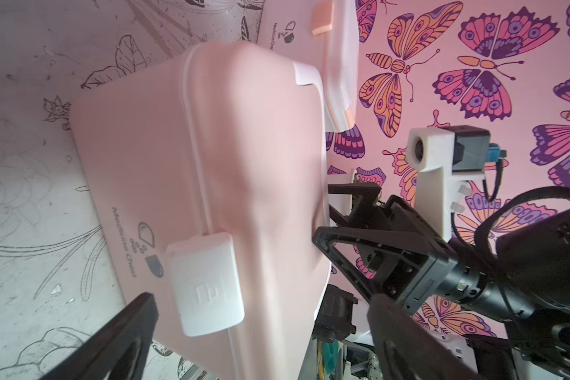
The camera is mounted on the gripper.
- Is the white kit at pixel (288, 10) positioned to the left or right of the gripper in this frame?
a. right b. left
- a.
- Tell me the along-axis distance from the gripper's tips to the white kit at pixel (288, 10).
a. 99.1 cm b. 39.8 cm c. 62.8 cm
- b.
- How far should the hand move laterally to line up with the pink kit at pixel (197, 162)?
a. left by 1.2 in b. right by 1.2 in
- a.
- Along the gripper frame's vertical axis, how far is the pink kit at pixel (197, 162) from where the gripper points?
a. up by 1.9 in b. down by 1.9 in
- a.
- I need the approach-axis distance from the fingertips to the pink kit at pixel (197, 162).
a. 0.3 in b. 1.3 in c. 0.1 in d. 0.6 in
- b.
